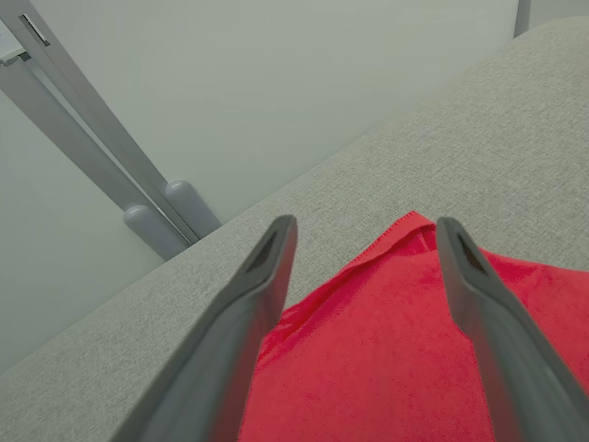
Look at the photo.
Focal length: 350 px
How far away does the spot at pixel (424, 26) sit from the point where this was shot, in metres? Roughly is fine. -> approx. 0.66 metres
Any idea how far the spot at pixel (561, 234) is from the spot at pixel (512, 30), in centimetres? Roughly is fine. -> approx. 90 centimetres
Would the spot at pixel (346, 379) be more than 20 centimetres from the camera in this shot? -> no
